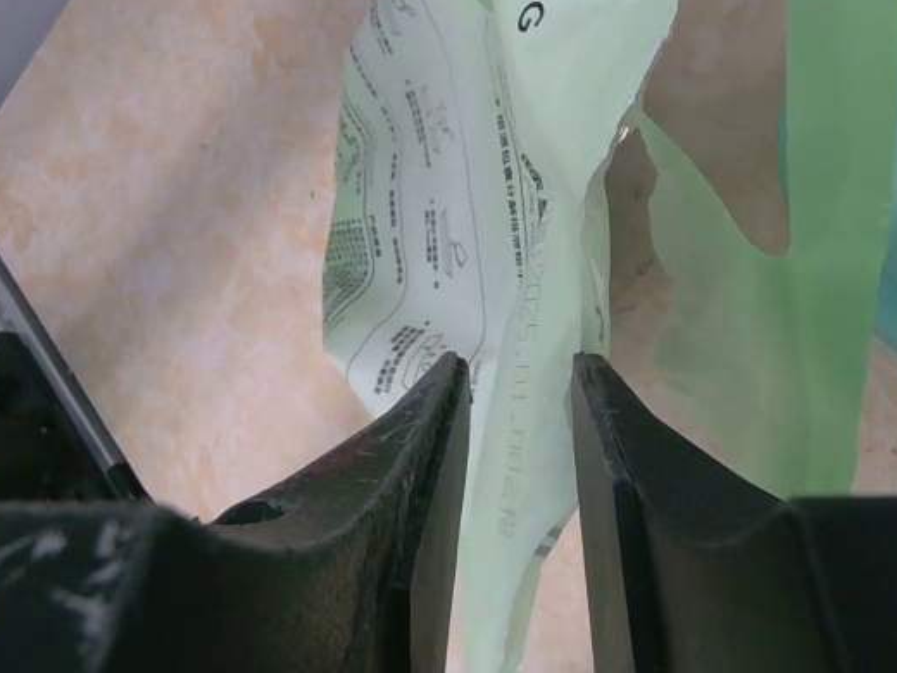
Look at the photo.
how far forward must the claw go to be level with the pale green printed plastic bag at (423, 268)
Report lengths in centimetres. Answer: 10 cm
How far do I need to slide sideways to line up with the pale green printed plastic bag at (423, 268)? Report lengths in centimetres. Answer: left 4 cm
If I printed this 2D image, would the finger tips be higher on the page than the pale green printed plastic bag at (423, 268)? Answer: no
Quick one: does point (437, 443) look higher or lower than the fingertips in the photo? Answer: lower
